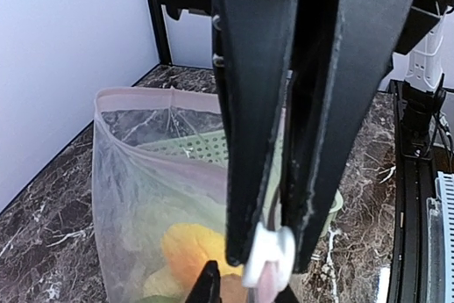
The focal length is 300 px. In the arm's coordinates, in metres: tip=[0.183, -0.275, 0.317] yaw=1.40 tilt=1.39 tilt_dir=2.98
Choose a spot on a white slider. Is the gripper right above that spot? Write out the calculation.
White slider: pixel (273, 246)
Where the gripper would land: (240, 270)
Offset right in the image: about 0.010 m
Offset up in the image: about -0.012 m (as if seen from straight overhead; perspective puts the point's pixel above the landing spot)
Image right, in the arm's axes = (cos(yaw), sin(yaw)) = (cos(1.40), sin(1.40)) = (0.170, 0.985)
Image up, in the arm's axes = (-sin(yaw), cos(yaw)) = (-0.985, 0.170)
Move = offset right * image right + offset up * image up = 0.010 * (0.170, 0.985) + (-0.012) * (-0.985, 0.170) = (0.014, 0.008) m
Target = tip + move = (0.183, -0.275) + (0.014, 0.008) = (0.197, -0.267) m
Distance to move = sqrt(0.014^2 + 0.008^2) = 0.016 m
Lined up (within 0.02 m)? 0.016 < 0.02, so yes
